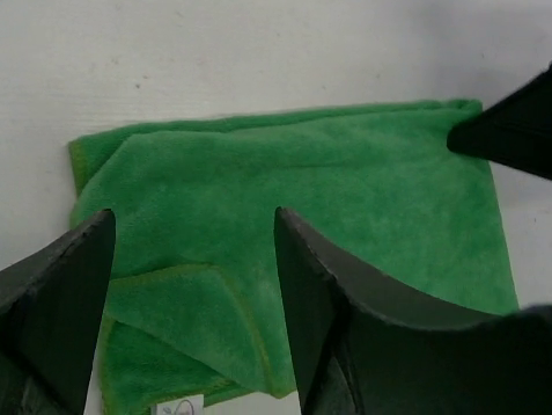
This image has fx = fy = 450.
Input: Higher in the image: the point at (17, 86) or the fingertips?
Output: The point at (17, 86)
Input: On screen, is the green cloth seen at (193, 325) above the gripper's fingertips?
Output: No
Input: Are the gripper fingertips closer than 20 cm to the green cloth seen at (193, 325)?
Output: Yes
